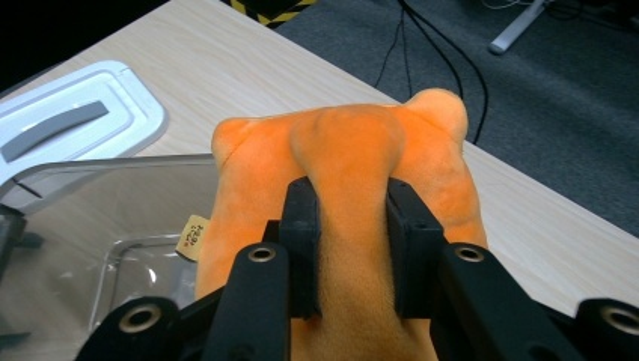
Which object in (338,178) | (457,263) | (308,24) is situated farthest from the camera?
(308,24)

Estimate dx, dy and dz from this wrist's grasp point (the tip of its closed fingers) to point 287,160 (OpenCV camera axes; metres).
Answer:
(-0.021, -0.014, 0.012)

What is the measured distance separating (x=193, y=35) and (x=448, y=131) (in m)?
0.518

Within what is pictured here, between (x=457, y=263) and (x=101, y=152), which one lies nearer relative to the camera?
(x=457, y=263)

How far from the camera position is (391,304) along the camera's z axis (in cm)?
8.3

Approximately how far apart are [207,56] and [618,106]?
168.9cm

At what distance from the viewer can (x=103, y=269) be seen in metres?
0.348

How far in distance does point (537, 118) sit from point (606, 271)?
3.824ft

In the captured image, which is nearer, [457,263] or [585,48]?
[457,263]

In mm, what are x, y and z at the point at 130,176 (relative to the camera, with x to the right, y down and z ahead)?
(-161, -3, 279)

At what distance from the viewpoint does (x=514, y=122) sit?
4.311ft

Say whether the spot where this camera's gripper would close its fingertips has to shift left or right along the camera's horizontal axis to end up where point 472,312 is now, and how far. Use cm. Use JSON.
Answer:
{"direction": "right", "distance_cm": 1.7}

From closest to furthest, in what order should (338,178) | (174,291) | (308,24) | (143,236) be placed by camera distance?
1. (338,178)
2. (174,291)
3. (143,236)
4. (308,24)

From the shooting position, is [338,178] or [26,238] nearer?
[338,178]

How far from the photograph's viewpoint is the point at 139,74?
482 millimetres

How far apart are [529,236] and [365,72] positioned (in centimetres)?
116.0

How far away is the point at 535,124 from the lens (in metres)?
1.314

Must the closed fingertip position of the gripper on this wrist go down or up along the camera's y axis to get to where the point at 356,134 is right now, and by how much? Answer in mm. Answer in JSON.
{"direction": "up", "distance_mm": 22}

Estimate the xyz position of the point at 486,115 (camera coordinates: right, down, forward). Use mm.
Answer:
(681, -266, 1330)

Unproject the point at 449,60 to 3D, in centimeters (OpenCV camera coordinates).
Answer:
(59.4, -54.3, 148.0)

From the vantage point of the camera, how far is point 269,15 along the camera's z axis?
1.562m

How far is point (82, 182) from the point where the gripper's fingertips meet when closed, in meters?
0.270

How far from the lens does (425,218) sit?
79 mm

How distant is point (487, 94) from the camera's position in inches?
54.64

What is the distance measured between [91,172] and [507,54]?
1.742m

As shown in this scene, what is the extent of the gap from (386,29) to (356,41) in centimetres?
18.0

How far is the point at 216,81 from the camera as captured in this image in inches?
19.01
